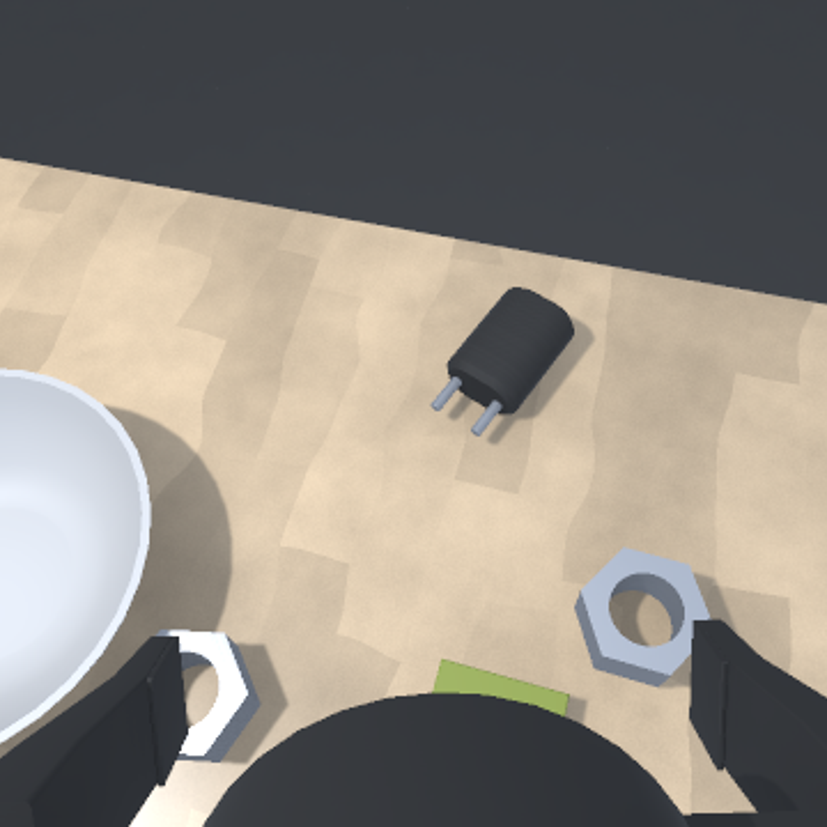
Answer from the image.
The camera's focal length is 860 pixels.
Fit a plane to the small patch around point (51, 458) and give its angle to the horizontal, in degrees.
43 deg.
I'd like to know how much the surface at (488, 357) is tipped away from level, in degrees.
2 deg.
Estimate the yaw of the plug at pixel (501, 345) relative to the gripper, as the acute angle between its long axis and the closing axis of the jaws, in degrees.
52 deg.
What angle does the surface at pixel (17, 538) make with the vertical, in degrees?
90 deg.
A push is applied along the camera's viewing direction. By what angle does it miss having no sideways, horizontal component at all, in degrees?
29 deg.
